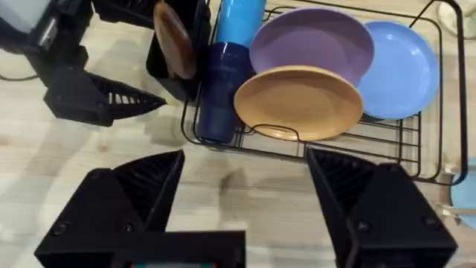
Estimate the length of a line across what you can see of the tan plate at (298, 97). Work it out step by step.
Actual span ≈ 17.0 cm
Edges: (234, 103), (361, 103)
Span in the image = 361 − 234 = 127 px
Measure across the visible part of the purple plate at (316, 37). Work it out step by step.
Actual span ≈ 16.1 cm
Edges: (255, 36), (373, 50)
Span in the image = √((373 − 255)² + (50 − 36)²) = 119 px
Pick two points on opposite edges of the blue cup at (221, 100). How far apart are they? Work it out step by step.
Actual span ≈ 15.1 cm
Edges: (213, 142), (234, 44)
Span in the image = √((234 − 213)² + (142 − 44)²) = 100 px
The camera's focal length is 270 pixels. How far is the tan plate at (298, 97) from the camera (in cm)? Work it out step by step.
Depth = focal length × actual span ÷ span in the image = 270 × 17.0 ÷ 127 = 36.1 cm
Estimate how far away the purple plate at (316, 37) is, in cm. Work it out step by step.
Depth = focal length × actual span ÷ span in the image = 270 × 16.1 ÷ 119 = 36.5 cm
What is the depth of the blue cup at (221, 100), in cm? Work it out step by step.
Depth = focal length × actual span ÷ span in the image = 270 × 15.1 ÷ 100 = 40.8 cm
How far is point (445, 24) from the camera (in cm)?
52.2
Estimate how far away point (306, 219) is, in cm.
44.1
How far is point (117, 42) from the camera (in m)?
0.515
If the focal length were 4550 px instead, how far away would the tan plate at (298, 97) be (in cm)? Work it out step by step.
Depth = focal length × actual span ÷ span in the image = 4550 × 17.0 ÷ 127 = 609.1 cm
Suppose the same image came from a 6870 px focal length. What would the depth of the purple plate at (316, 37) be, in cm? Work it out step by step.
Depth = focal length × actual span ÷ span in the image = 6870 × 16.1 ÷ 119 = 929.5 cm
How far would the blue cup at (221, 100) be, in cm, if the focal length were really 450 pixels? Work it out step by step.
Depth = focal length × actual span ÷ span in the image = 450 × 15.1 ÷ 100 = 68.0 cm
